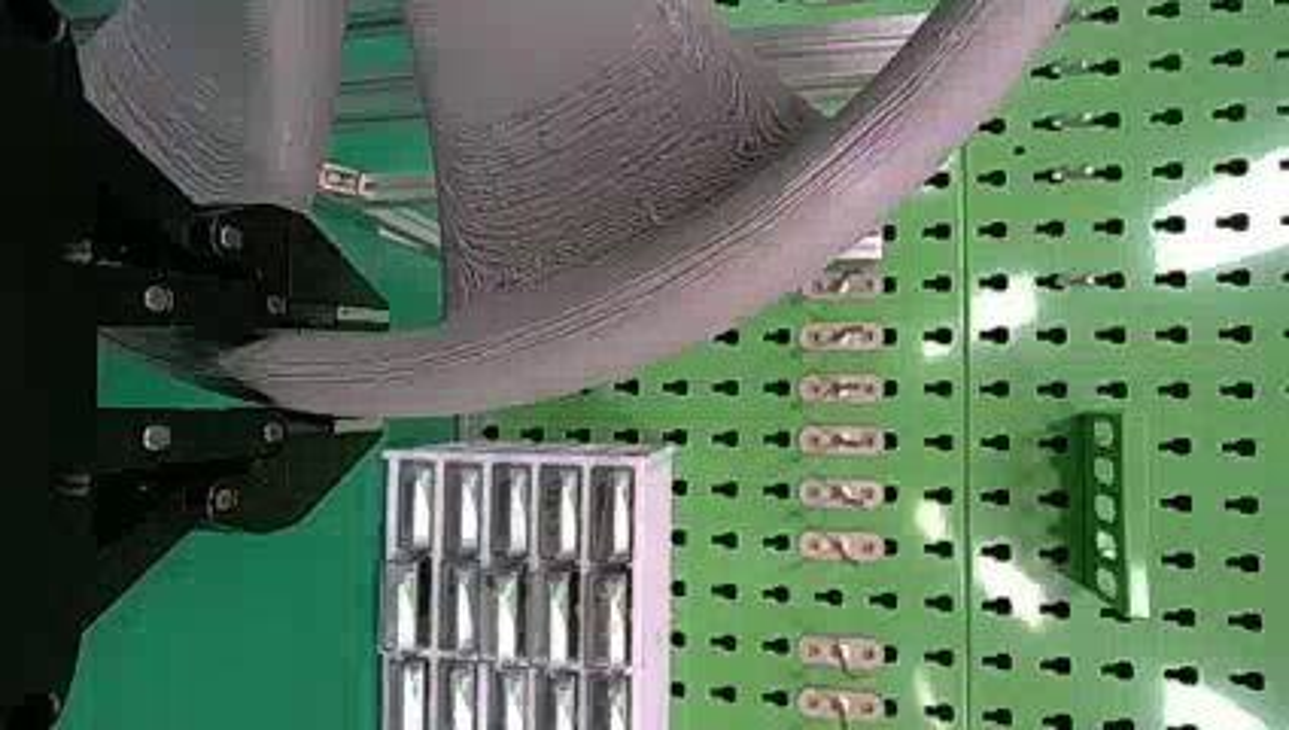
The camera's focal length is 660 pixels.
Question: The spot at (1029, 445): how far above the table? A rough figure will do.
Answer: 0 millimeters

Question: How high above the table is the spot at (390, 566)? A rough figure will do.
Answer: 166 millimeters

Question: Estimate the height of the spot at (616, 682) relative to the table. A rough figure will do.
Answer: 155 millimeters

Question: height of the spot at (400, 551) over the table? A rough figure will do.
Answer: 152 millimeters

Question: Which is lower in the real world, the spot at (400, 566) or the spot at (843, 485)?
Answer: the spot at (843, 485)

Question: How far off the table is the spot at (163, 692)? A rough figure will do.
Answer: 345 millimeters

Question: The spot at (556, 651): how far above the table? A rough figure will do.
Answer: 166 millimeters

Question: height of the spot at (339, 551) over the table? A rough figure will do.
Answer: 198 millimeters

